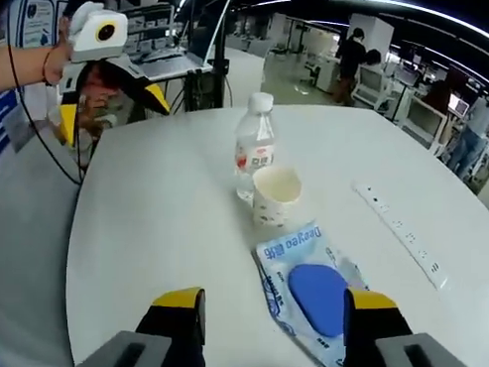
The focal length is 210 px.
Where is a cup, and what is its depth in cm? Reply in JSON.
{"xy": [277, 183], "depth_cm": 28.6}
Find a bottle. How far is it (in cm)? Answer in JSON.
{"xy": [255, 134], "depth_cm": 27.5}
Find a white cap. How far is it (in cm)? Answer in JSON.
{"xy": [262, 101], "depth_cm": 25.1}
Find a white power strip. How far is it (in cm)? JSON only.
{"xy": [427, 262], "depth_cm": 30.5}
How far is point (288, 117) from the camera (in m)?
0.654
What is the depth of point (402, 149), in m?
0.655
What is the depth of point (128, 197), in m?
0.322
